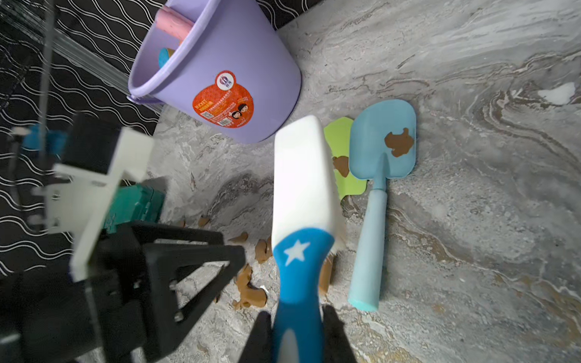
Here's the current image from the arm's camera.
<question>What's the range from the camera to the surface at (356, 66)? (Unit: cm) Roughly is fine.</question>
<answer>about 36 cm</answer>
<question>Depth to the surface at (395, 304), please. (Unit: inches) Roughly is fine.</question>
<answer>about 9 in</answer>
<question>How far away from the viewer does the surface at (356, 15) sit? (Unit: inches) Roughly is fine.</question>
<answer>about 16 in</answer>
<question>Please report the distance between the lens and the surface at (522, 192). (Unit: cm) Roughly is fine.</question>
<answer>about 20 cm</answer>
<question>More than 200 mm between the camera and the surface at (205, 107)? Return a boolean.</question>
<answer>true</answer>
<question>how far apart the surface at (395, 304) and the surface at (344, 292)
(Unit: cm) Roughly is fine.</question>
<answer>about 5 cm</answer>
